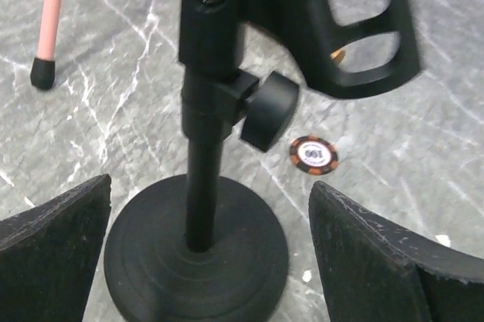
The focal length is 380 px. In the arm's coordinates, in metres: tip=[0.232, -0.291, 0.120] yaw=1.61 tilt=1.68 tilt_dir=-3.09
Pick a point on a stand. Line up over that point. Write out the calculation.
Stand: pixel (196, 249)
Going straight down, the gripper lands at: (202, 287)
Gap right in the picture ≈ -0.004 m
Gap up in the picture ≈ 0.021 m
Picture right, in the arm's axes = (cos(yaw), sin(yaw)) = (cos(1.61), sin(1.61)) = (-0.039, 0.999)
Picture up, in the arm's axes = (-sin(yaw), cos(yaw)) = (-0.999, -0.039)
Move = gap right × picture right + gap up × picture up = -0.004 × (-0.039, 0.999) + 0.021 × (-0.999, -0.039) = (-0.021, -0.005) m
Goal = tip + move = (0.232, -0.291) + (-0.021, -0.005) = (0.211, -0.296) m
Length of the move = √((-0.021)² + (-0.005)²) = 0.022 m
Lined up before the move (within 0.02 m)? 0.022 ≥ 0.02, so no
